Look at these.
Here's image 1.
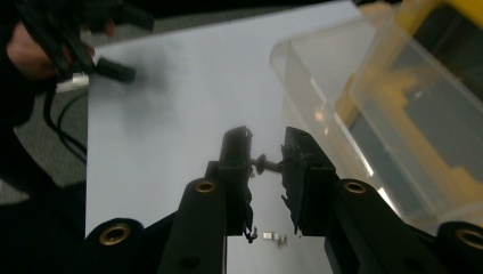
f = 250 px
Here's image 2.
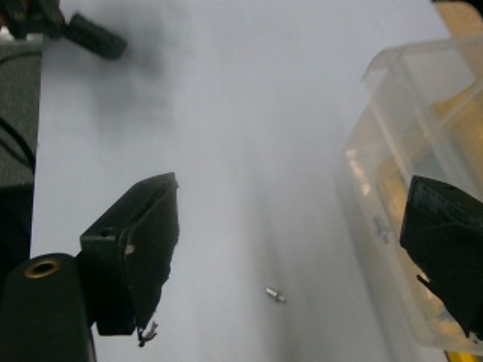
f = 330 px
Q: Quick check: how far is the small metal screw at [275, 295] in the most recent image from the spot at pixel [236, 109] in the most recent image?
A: 18.8 cm
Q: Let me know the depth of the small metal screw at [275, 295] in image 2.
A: 27.0 cm
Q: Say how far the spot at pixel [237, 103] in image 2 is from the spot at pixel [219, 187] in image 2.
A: 9.9 cm
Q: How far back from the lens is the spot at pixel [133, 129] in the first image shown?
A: 34.5 cm
